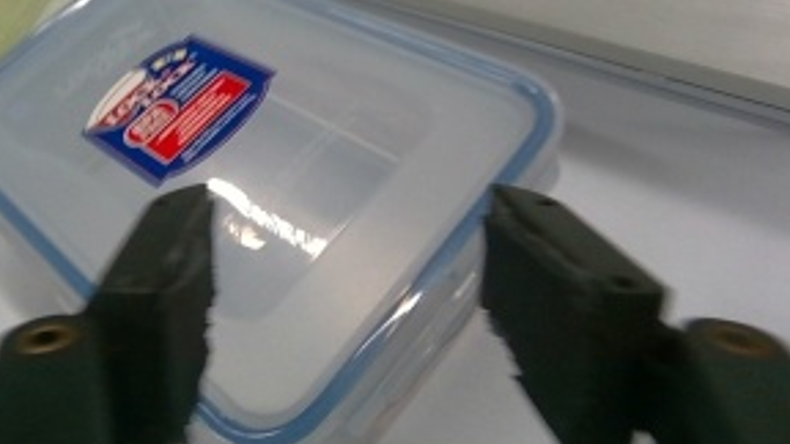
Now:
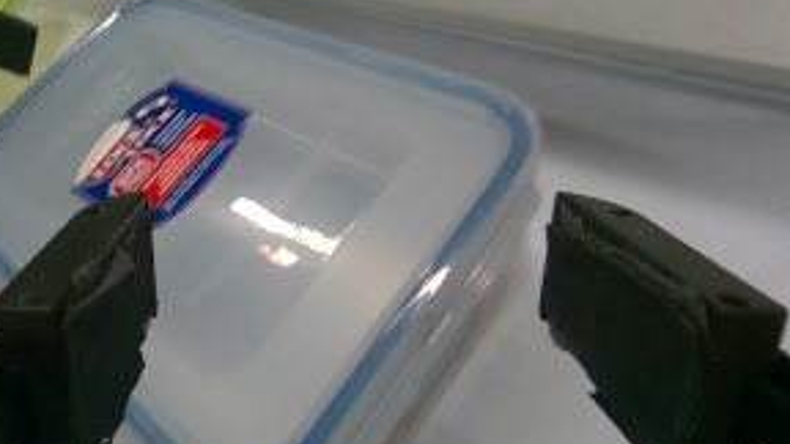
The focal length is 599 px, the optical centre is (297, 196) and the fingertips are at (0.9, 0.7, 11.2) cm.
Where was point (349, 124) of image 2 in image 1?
[373, 94]
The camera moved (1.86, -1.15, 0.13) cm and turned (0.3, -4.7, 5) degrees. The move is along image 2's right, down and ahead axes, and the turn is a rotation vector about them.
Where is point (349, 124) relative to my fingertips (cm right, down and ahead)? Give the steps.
In image 1: (373, 94)
Lens distortion: small
Corrected for the turn = (373, 94) rotated by (-0.3, 4.7, -5) degrees = (414, 87)
Parallax in x = 414 − 349 = 65 px
Pixels from centre = 414 − 297 = 117 px
Depth = (focal length × move right − pixels from centre × move ahead) ÷ parallax = (599 × 1.86 − 117 × 0.13) ÷ 65 = (1114.14 − 15.21) ÷ 65 = 1098.93 ÷ 65 = 16.9 cm
Right of the camera = (x − centre x) × depth ÷ focal length = (349 − 297) × 16.9 ÷ 599 = 1.5 cm
Down from the camera = (y − centre y) × depth ÷ focal length = (124 − 196) × 16.9 ÷ 599 = -2.0 cm
Offset = (right, down, depth) − fingertips = (1.5, -2.0, 16.9) − (0.9, 0.7, 11.2) = (0.6, -2.7, 5.7) cm
If I closed now, would that point be between the fingertips? no
